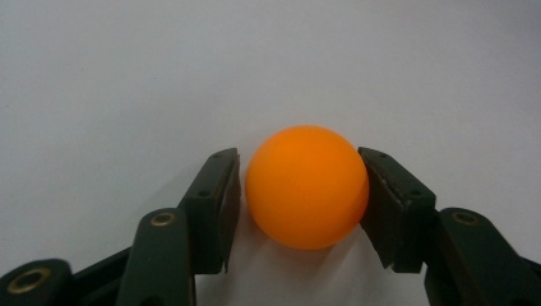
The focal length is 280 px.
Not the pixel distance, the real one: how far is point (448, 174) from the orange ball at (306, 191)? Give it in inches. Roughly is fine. Roughly 4 inches.
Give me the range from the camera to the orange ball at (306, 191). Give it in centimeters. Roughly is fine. Roughly 7 centimeters.
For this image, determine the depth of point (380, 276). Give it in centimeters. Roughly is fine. Roughly 10 centimeters.
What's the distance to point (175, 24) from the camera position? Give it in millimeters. Roughly 163 millimeters.
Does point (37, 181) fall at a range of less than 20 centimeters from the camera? Yes.
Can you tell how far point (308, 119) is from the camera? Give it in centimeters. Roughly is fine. Roughly 14 centimeters.
